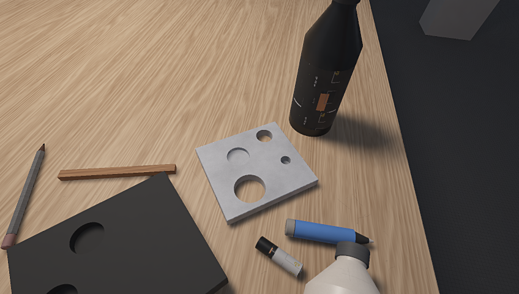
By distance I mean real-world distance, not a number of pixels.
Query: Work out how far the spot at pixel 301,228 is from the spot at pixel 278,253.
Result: 36 mm.
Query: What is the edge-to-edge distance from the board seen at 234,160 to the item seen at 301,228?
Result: 26 mm.
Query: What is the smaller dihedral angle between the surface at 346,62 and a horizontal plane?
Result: 90°.
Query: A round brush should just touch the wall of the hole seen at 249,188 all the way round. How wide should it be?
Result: 38 mm.
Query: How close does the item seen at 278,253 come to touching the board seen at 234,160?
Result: 30 mm.
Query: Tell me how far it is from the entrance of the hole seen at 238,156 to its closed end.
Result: 5 mm.
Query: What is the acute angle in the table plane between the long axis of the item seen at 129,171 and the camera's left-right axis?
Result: 6°.
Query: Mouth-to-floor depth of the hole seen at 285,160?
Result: 10 mm.
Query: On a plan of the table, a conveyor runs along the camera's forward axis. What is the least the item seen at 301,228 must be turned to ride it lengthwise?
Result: 84°.
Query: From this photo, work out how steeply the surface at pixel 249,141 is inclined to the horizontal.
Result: 0°.
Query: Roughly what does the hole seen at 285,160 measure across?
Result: 14 mm.
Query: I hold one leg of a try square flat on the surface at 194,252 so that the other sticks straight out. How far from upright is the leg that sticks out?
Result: 0°.
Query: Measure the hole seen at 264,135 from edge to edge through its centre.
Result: 24 mm.
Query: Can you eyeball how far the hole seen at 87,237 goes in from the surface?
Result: 9 mm.
